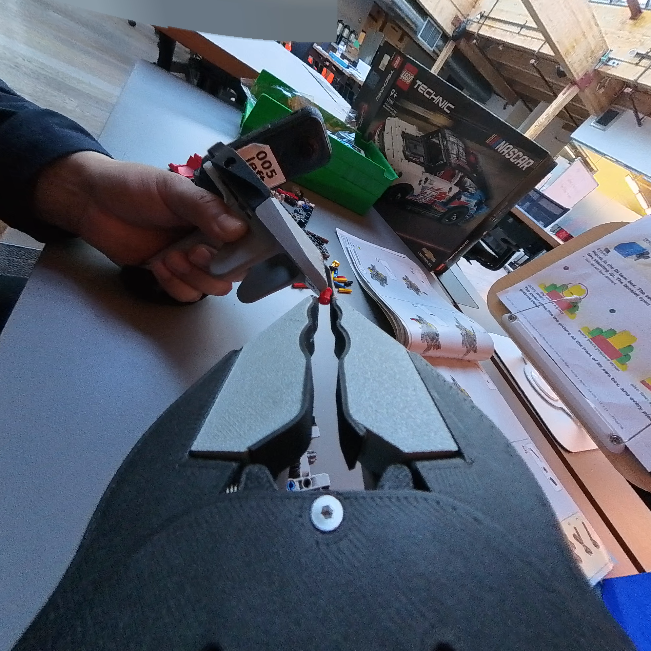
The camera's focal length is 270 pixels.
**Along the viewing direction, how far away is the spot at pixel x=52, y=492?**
133mm

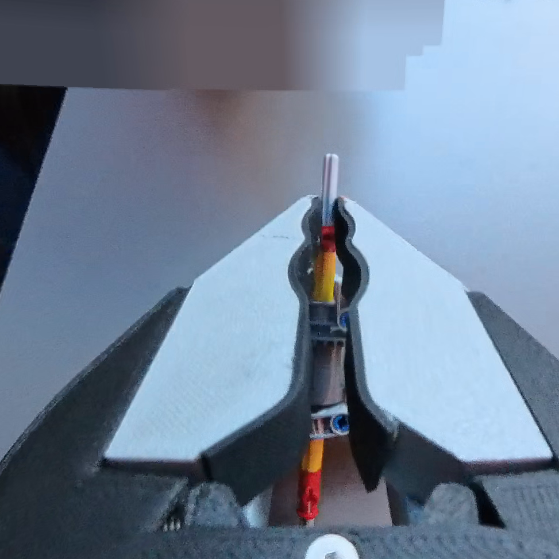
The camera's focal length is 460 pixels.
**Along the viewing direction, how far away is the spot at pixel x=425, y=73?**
218mm

